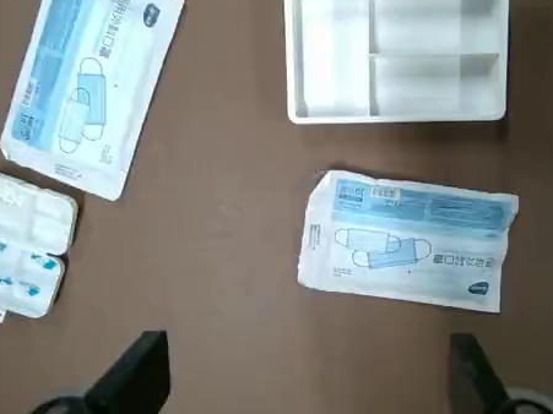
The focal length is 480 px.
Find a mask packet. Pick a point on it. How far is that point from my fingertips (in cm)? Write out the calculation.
Where the fingertips would meet: at (311, 339), depth ≈ 15.6 cm
Mask packet: at (104, 28), depth ≈ 52.8 cm
Ahead = object depth - fingertip depth = 52.8 - 15.6 = 37.2 cm
Right of the fingertips ≈ -25.1 cm
Down from the fingertips ≈ -22.6 cm
Straight-line distance = √(ahead² + right² + down²) = √(37.2² + (-25.1)² + (-22.6)²) = 50.2 cm
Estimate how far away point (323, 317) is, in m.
0.582
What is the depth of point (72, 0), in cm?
52.5
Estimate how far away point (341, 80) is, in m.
0.541
